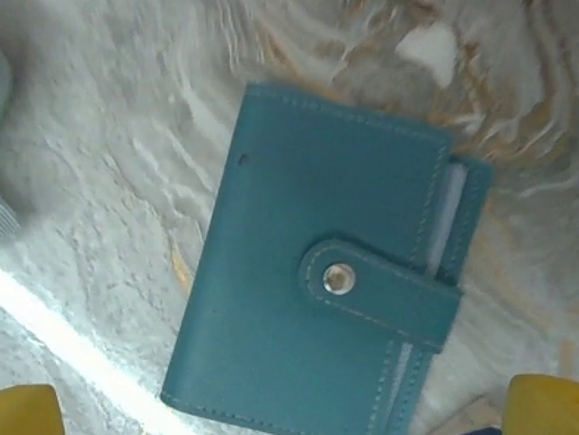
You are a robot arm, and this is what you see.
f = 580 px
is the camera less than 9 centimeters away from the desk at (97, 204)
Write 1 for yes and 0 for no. 0
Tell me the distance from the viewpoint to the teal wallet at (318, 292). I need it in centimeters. roughly 17.8 centimeters
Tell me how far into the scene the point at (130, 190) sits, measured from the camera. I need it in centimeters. roughly 19.7 centimeters
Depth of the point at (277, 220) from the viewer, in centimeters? roughly 18.4 centimeters
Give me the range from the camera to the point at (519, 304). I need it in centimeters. roughly 19.1 centimeters
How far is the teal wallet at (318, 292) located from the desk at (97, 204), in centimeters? roughly 8.2 centimeters
